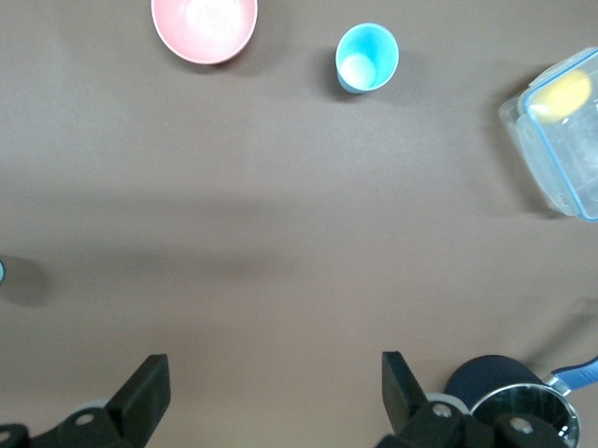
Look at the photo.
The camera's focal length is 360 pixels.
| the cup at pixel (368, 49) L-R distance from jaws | 10 cm right. |
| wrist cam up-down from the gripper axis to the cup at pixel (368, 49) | 25 cm up. |
